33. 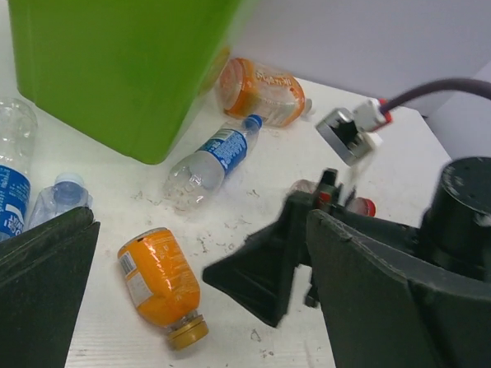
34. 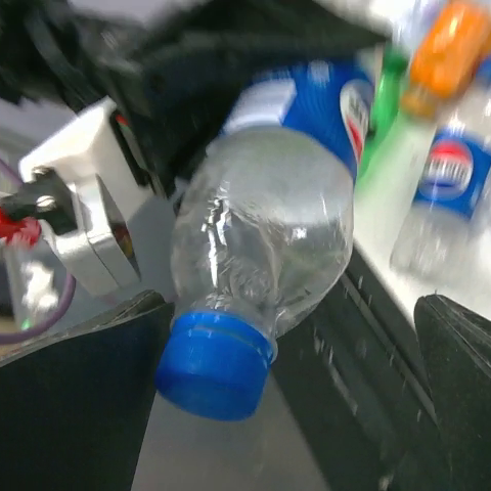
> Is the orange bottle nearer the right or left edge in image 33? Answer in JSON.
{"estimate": "left"}
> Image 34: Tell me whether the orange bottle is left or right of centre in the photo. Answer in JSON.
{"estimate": "right"}
